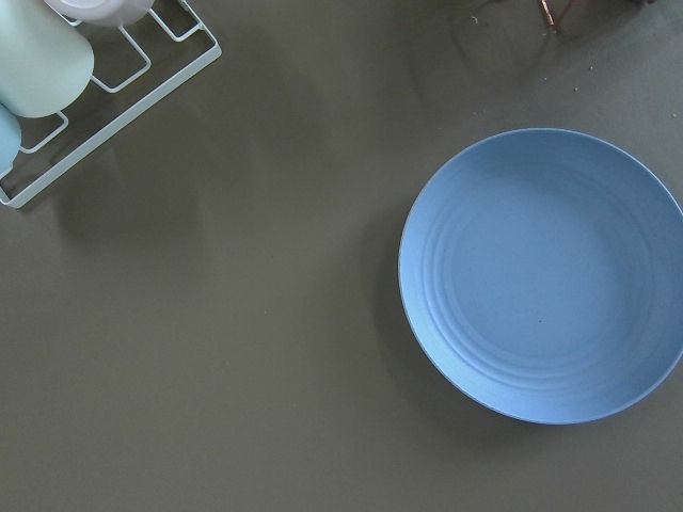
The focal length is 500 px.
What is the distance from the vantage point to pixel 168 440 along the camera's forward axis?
1.289 ft

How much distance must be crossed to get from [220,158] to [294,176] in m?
0.066

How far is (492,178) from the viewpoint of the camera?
0.406 meters

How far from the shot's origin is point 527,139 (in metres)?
0.393

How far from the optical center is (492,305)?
396 millimetres

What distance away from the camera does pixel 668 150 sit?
41.3 cm

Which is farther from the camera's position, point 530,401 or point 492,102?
point 492,102

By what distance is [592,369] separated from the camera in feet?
1.242

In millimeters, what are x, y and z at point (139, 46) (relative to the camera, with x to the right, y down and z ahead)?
(-180, -188, 439)

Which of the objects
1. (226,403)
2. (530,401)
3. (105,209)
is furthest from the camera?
(105,209)

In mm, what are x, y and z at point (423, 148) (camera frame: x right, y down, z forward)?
(69, -93, 421)

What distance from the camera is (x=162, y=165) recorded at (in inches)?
16.77

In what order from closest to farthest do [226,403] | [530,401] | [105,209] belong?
1. [530,401]
2. [226,403]
3. [105,209]

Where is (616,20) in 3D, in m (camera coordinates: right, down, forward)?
(0.240, -0.207, 0.430)

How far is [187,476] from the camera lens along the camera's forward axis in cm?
38.8

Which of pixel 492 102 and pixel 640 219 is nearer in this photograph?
pixel 640 219

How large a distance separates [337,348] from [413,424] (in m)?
0.083

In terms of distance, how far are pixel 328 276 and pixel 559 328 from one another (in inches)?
7.41

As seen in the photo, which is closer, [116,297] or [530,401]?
[530,401]

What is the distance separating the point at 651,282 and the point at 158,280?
394 millimetres

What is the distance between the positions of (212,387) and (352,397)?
0.112 m

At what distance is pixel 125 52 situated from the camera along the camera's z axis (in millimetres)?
438

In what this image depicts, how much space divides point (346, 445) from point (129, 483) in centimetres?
17.3
